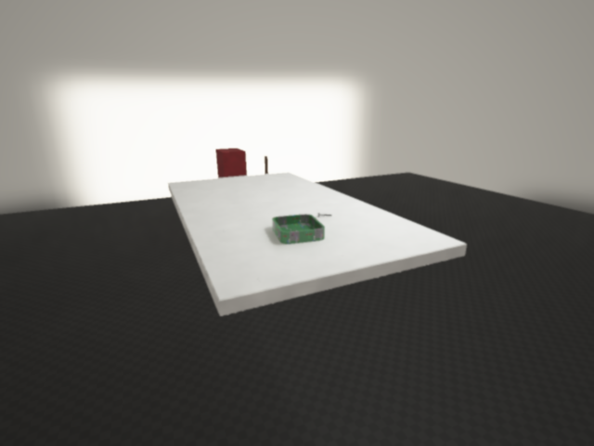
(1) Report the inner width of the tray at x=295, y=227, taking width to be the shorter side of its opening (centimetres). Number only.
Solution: 9.3
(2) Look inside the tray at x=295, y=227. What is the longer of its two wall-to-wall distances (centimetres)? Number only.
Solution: 11.0
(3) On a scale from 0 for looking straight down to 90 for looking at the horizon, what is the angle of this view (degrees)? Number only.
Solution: 71
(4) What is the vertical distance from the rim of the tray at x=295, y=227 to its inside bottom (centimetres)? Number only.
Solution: 2.2
